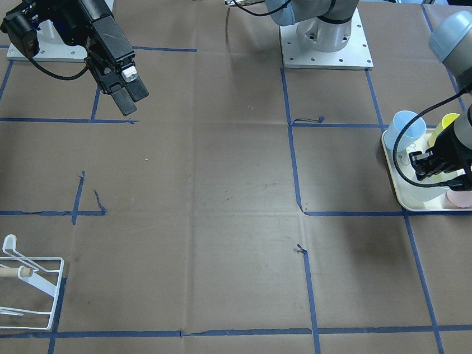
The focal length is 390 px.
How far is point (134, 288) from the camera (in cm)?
77.0
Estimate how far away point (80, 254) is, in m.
0.800
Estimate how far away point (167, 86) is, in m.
1.025
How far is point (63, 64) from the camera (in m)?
1.042
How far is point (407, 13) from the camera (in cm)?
121.6
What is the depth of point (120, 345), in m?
0.717
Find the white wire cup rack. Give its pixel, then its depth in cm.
(9, 290), 76.2 cm
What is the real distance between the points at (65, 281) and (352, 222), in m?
0.612
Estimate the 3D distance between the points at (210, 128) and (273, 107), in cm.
17.5
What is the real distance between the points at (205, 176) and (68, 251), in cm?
32.9
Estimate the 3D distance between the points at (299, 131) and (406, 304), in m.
0.446
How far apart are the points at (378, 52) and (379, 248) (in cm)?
58.6
